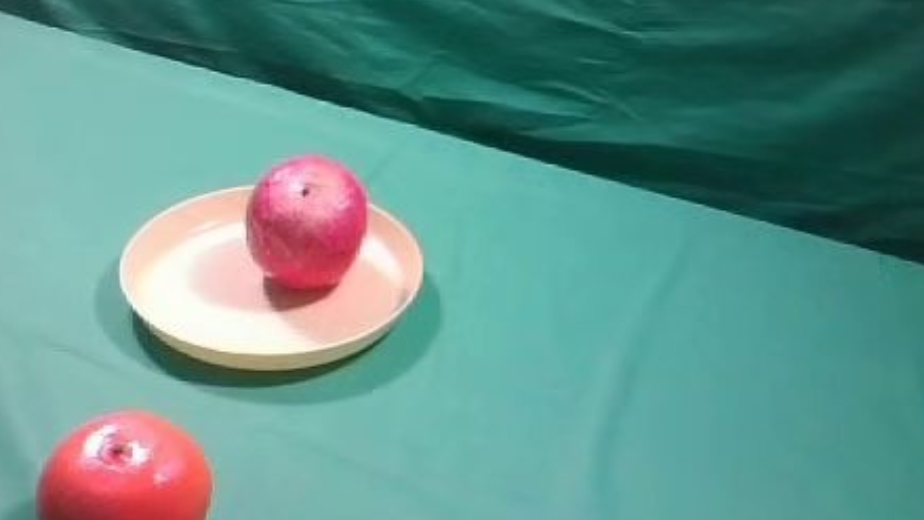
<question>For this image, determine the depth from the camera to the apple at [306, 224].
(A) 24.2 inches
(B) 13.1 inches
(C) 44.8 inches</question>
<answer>A</answer>
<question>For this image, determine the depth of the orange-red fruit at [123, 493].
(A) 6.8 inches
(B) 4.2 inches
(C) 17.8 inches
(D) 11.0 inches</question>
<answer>C</answer>
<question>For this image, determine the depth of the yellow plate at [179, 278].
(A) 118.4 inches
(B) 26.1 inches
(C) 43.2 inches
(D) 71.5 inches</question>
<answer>B</answer>
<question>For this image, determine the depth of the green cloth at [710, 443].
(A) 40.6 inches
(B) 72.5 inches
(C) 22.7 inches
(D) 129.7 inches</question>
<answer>C</answer>
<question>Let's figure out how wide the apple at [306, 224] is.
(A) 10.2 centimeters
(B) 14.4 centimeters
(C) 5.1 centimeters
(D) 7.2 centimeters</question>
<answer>D</answer>
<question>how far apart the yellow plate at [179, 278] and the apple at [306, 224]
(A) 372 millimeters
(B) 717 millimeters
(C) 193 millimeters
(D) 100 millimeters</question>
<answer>D</answer>
